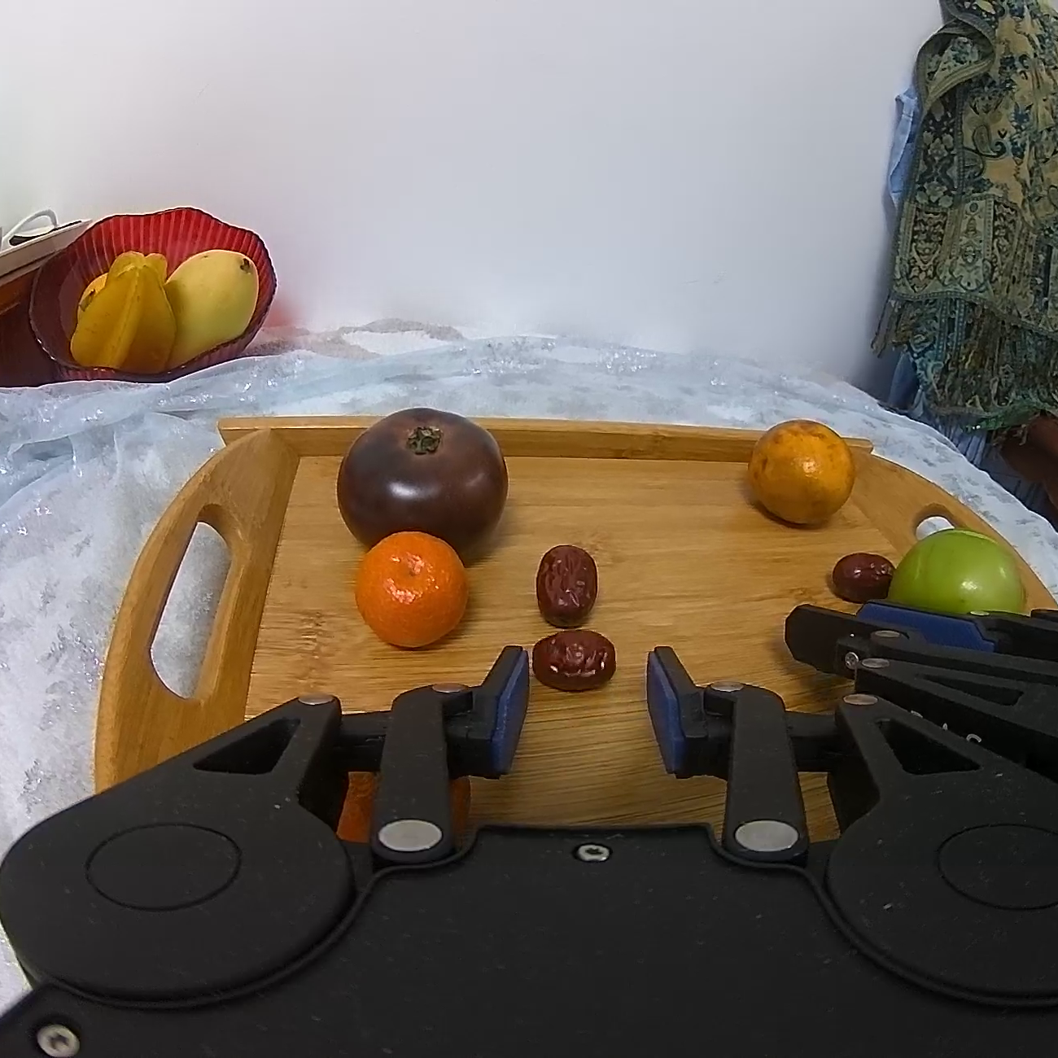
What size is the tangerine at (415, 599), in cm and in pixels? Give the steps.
True span ≈ 3.6 cm
Edge pixels: (385, 537), (436, 640)
Span in the image = √((436 − 385)² + (640 − 537)²) = 115 px
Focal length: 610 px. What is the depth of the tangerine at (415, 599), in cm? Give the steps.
Depth = focal length × true span / span in the image = 610 × 3.6 / 115 = 19.1 cm
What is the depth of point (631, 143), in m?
0.538
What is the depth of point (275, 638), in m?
0.180
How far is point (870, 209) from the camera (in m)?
0.632
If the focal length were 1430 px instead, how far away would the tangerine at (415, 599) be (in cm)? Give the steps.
Depth = focal length × true span / span in the image = 1430 × 3.6 / 115 = 44.8 cm
